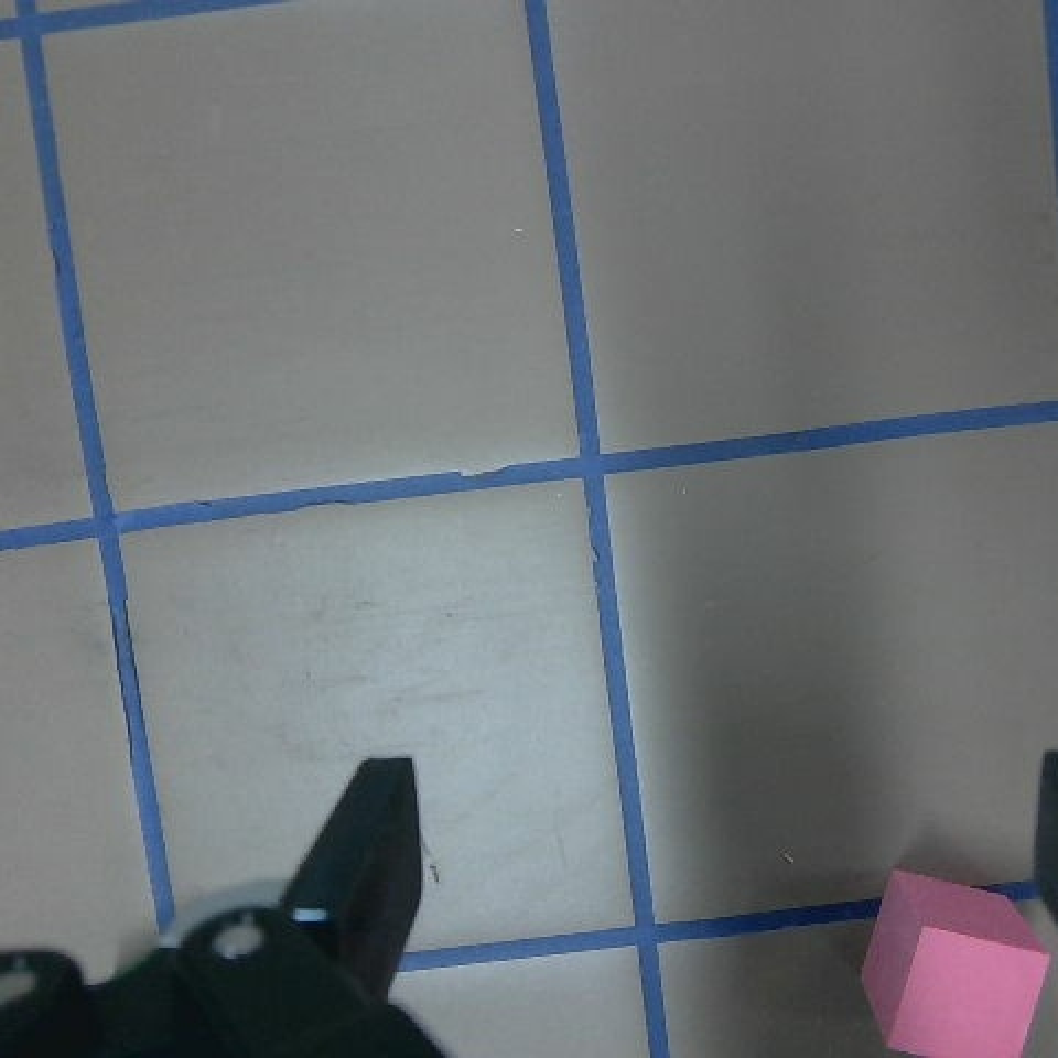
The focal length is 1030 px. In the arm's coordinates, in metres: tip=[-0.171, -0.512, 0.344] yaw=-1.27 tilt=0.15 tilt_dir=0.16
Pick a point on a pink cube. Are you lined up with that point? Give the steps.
Pink cube: at (955, 964)
Going straight down, the gripper lands at: (679, 562)
Gap right in the picture ≈ 0.118 m
Gap up in the picture ≈ -0.174 m
Picture right, in the arm's axes = (cos(yaw), sin(yaw)) = (cos(-1.27), sin(-1.27)) = (0.296, -0.955)
Picture up, in the arm's axes = (-sin(yaw), cos(yaw)) = (0.955, 0.296)
Move = gap right * picture right + gap up * picture up = 0.118 * (0.296, -0.955) + (-0.174) * (0.955, 0.296) = (-0.131, -0.164) m
New position = tip + move = (-0.171, -0.512) + (-0.131, -0.164) = (-0.302, -0.676) m
Distance to move = sqrt((-0.131)^2 + (-0.164)^2) = 0.210 m
Lined up (within 0.02 m)? 0.210 >= 0.02, so no
